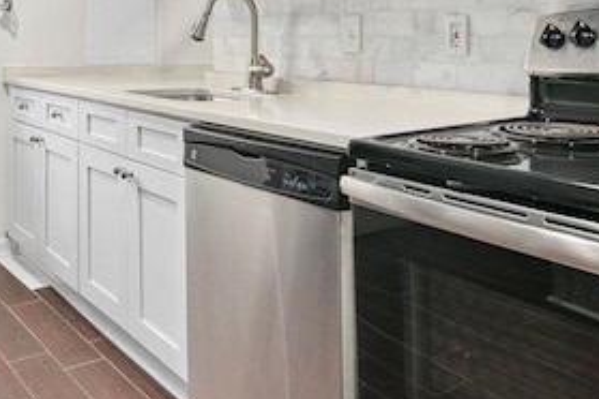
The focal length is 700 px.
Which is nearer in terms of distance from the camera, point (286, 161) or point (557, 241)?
point (557, 241)

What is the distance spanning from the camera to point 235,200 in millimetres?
1788

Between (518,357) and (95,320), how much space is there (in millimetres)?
1927

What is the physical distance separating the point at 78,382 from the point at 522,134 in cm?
162

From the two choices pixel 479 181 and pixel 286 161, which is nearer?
pixel 479 181

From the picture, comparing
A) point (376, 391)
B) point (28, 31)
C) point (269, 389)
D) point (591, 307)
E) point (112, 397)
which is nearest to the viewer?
point (591, 307)

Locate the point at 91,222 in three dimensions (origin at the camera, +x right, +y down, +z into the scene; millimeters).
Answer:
(-786, 87, 2581)

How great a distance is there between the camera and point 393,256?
1.38 metres

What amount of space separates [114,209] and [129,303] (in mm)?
325

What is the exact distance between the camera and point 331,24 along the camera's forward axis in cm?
257

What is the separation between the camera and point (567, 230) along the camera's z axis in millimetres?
1092

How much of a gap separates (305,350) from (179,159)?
0.71 meters

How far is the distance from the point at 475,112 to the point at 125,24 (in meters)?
2.36

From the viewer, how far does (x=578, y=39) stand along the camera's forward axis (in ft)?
5.63

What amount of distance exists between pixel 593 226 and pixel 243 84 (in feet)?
6.83

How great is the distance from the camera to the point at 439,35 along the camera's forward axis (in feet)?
7.21

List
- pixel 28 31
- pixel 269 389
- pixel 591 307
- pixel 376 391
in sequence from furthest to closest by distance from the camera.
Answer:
1. pixel 28 31
2. pixel 269 389
3. pixel 376 391
4. pixel 591 307

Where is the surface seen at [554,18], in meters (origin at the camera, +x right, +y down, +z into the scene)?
(0.60, -0.44, 1.77)

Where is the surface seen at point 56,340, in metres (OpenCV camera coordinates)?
(-0.92, 0.53, 2.62)

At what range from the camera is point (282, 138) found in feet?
5.48

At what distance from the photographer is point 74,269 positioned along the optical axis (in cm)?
273

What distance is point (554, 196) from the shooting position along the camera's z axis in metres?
1.13

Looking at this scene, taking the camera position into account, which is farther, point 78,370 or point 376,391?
point 78,370
